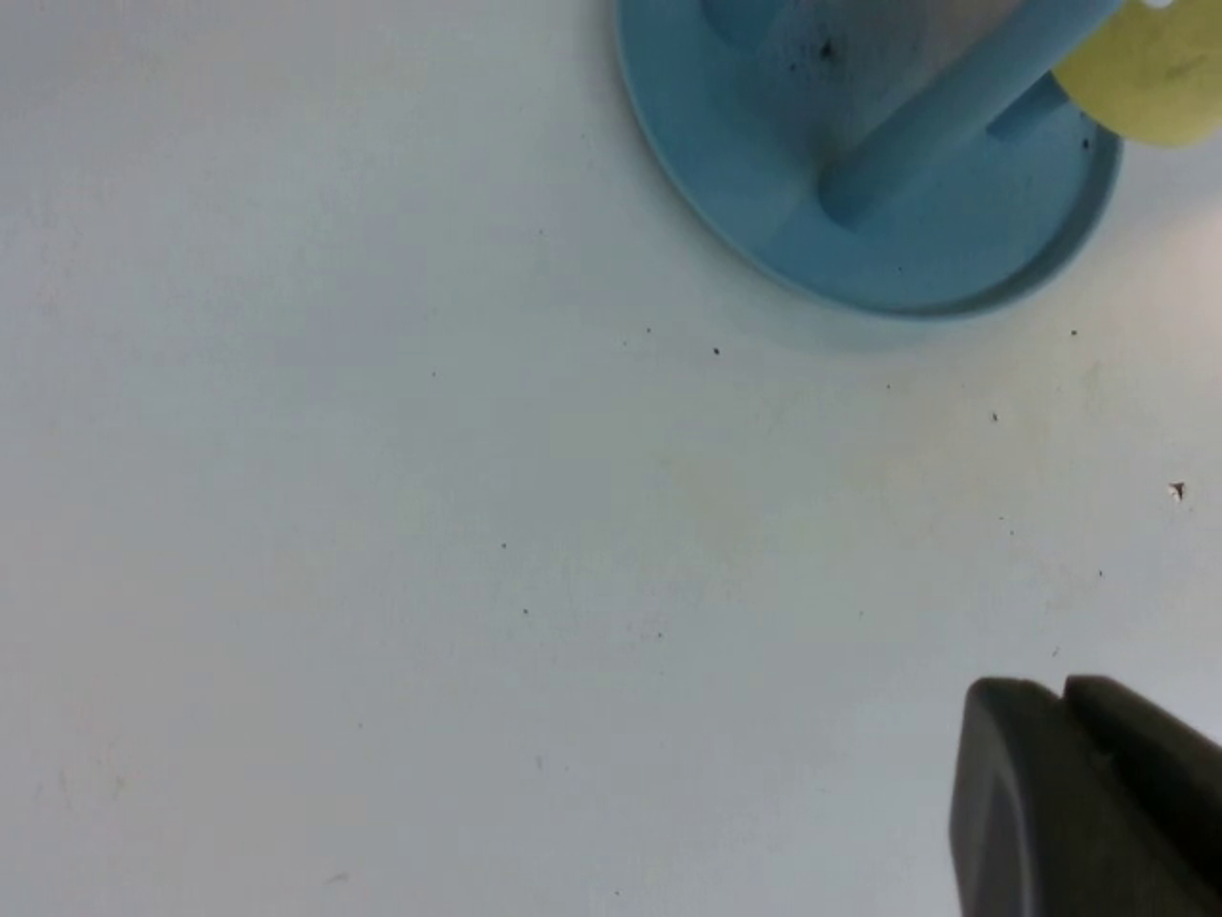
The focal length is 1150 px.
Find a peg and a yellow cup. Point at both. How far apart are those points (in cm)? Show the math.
Peg: pixel (955, 115), depth ≈ 32.9 cm
Yellow cup: pixel (1154, 75), depth ≈ 32.5 cm
Gap across the image ≈ 5.5 cm
Depth gap = 32.9 - 32.5 = 0.4 cm
Straight-line distance = sqrt(gap across the image^2 + depth gap^2) = sqrt(5.5^2 + 0.4^2) = 5.5 cm
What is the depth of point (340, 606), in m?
0.325
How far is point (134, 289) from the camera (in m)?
0.326
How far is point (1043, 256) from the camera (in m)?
0.412
